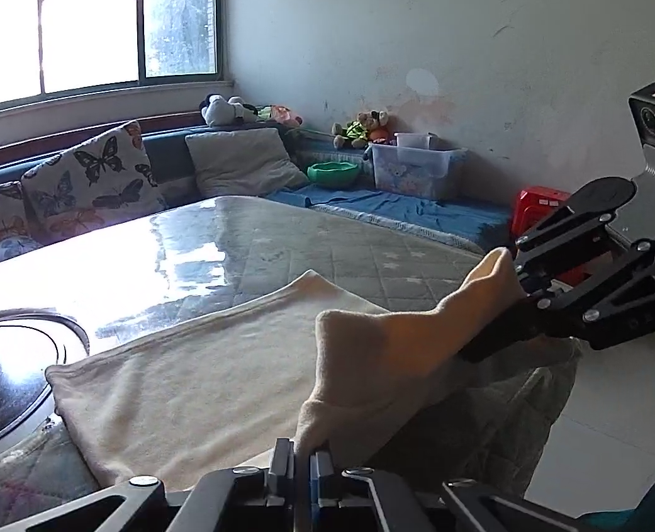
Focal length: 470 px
What's the depth of point (47, 359) in this frame in metres?
Answer:
0.363 m
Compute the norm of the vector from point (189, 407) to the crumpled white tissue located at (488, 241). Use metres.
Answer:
I don't see the crumpled white tissue anywhere in the frame.
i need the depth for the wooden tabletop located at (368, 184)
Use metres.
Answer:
This image doesn't seem to have a wooden tabletop in it.
is the camera less than 0.39 m away from point (528, 346)
(Y/N)
Answer:
Y
Point to the cream garment.
Answer:
(198, 373)
